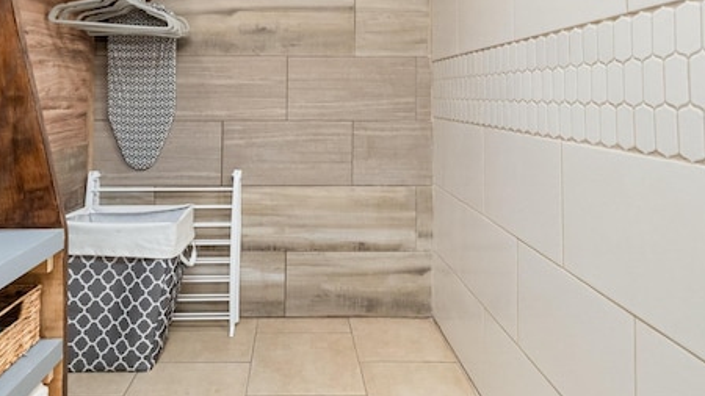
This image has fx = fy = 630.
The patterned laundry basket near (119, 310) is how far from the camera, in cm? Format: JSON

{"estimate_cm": 210.5}

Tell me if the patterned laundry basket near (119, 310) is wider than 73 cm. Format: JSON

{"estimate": false}

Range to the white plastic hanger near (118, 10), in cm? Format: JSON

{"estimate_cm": 217.0}

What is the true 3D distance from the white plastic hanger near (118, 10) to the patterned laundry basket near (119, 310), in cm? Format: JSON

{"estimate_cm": 102.4}

